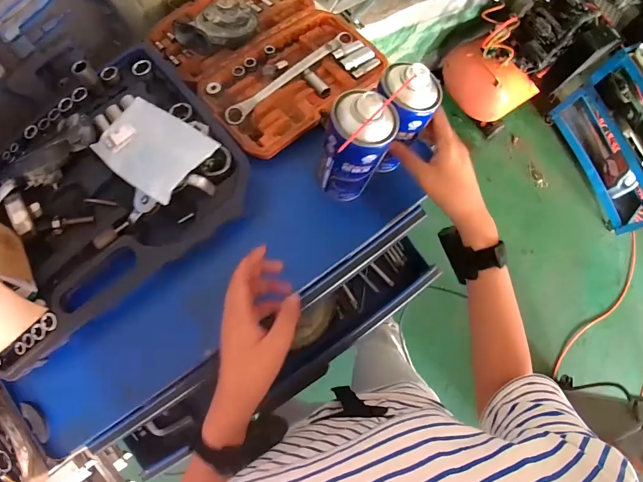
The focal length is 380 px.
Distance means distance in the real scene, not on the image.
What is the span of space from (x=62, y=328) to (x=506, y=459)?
0.478 m

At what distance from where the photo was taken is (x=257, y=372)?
31.8 cm

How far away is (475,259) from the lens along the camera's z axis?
1.607 ft

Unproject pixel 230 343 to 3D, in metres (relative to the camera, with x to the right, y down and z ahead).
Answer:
(-0.080, 0.090, 0.322)

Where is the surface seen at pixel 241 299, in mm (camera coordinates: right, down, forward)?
(-70, 51, 327)

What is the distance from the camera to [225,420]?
31.0cm

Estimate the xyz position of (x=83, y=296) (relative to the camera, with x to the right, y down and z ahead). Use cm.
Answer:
(-28.4, 6.0, 39.4)

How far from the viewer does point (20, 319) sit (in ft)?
1.177

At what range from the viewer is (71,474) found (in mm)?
531

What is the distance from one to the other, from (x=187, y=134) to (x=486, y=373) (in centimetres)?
44.1

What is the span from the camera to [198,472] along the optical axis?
1.024ft

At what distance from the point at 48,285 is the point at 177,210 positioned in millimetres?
196

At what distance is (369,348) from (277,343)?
1.938ft

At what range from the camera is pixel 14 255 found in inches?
13.82

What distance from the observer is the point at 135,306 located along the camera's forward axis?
447 millimetres

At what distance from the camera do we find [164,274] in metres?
0.463
